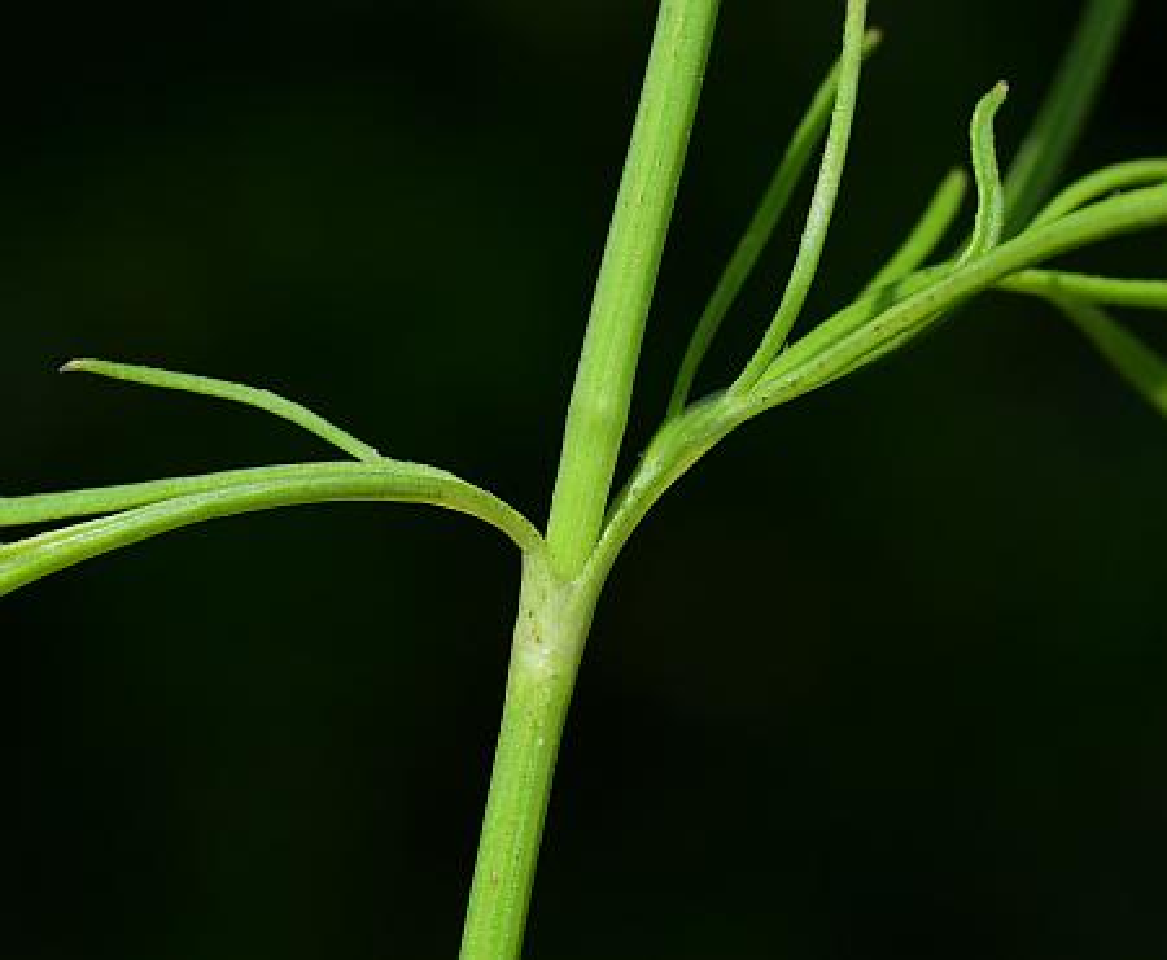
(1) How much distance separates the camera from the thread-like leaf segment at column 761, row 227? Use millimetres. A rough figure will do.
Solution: 101 mm
